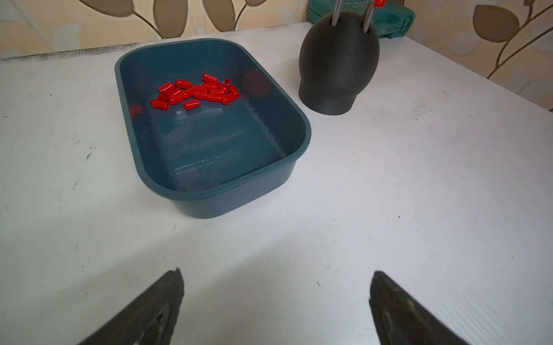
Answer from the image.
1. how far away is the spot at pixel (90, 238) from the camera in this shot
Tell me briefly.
That's 18.1 cm.
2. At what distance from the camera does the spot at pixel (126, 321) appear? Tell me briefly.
I'd say 6.3 cm.
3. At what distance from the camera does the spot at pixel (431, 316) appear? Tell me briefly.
Depth: 6.6 cm.
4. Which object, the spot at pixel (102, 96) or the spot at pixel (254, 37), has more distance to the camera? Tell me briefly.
The spot at pixel (254, 37) sits farther back.
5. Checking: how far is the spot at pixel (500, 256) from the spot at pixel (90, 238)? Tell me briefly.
About 42.4 cm, straight-line.
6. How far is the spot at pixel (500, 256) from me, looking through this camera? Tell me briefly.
Somewhere near 21.2 cm.
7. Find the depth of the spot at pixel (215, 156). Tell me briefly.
About 24.8 cm.
